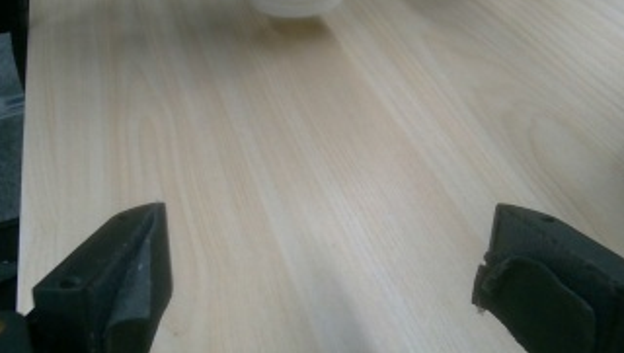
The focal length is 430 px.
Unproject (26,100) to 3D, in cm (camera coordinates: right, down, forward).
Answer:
(-16.4, -4.4, 23.5)

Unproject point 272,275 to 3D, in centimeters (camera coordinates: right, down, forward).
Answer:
(-1.6, 4.0, 17.0)

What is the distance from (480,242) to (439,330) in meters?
0.044

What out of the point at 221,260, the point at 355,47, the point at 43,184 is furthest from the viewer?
the point at 355,47

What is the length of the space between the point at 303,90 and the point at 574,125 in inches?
5.51

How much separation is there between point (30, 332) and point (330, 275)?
0.123 metres

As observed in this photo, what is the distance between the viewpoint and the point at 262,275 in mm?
170

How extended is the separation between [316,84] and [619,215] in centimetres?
15.6

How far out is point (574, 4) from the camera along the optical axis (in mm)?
290

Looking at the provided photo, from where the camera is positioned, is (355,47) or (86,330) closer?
(86,330)

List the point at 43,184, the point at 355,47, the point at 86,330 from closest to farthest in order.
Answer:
the point at 86,330 < the point at 43,184 < the point at 355,47

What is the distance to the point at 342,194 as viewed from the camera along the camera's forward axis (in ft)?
0.641

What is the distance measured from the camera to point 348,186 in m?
0.198

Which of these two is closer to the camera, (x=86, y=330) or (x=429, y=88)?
(x=86, y=330)

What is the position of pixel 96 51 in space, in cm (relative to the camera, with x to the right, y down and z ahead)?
(-13.5, -7.8, 26.1)

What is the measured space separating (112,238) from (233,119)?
15.4 cm

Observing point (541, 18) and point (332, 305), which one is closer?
point (332, 305)

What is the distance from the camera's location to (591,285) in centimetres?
7.0

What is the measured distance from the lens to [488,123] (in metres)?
0.223

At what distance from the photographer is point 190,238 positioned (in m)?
0.180

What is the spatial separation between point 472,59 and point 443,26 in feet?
0.117

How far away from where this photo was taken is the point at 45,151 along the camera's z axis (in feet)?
0.689

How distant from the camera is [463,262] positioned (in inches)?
6.87
